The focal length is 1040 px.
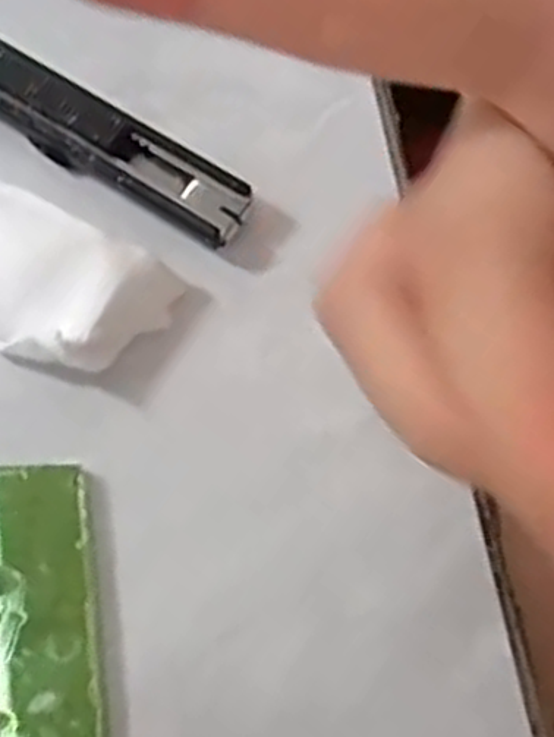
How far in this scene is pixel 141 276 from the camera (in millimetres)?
208

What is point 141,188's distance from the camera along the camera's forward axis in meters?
0.216

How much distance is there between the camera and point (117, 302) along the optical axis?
0.205 m

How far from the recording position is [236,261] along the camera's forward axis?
0.222m

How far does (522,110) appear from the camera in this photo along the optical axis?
0.144 metres

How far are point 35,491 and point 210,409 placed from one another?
3.8cm

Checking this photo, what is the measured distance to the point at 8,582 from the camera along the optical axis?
19.6 centimetres

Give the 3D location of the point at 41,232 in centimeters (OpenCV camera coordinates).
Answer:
(-4.8, -2.8, 20.9)

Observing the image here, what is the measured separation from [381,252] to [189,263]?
0.237ft

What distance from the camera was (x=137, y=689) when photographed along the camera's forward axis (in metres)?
0.192

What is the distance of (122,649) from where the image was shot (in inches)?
7.65

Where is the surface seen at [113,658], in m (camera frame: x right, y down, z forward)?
(-0.030, 0.053, 0.194)

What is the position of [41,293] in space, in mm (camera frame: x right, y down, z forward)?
(-48, -15, 207)

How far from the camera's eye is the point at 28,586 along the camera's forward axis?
0.641ft

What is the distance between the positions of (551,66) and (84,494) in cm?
11.6

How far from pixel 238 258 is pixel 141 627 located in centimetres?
7.8
